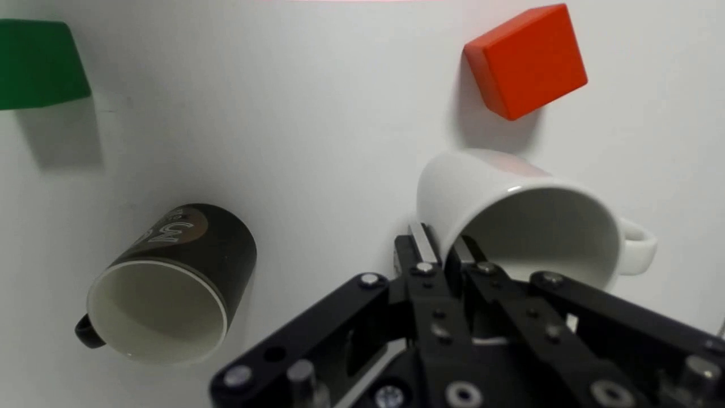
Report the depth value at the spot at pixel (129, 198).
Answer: About 31.8 cm.
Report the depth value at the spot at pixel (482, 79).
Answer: About 25.6 cm.
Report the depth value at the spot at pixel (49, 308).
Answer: About 36.4 cm.
